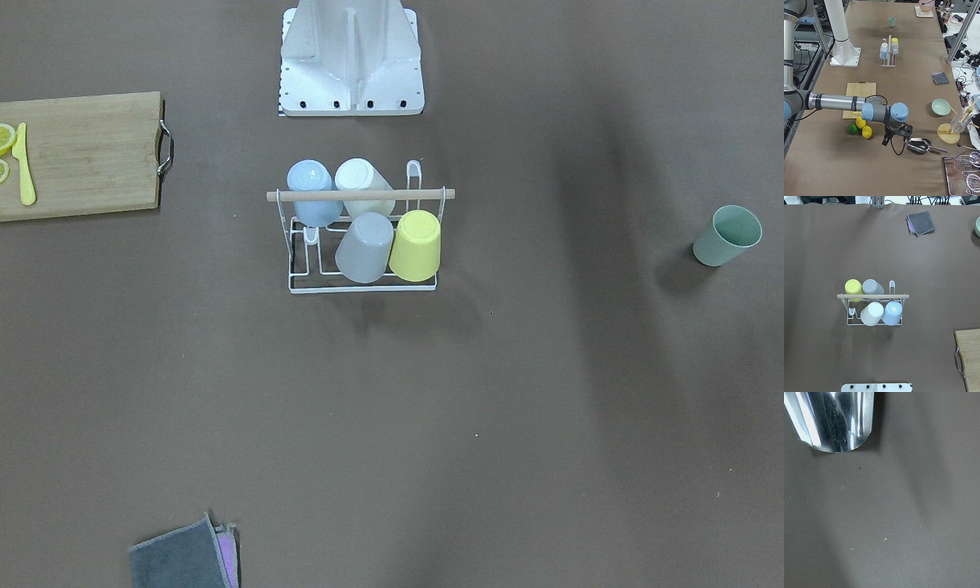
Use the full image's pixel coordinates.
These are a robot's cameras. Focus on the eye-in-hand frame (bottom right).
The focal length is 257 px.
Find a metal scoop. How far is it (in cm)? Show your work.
Location: (826, 413)
Opposite edges: (790, 417), (872, 417)
Apparent size = 872 - 790 = 82 px
Physical size: about 7.6 cm
Depth = focal length * physical size / apparent size = 257 * 7.6 / 82 = 23.8 cm
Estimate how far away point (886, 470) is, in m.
0.27
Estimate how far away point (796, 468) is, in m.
0.27
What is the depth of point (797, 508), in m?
0.27
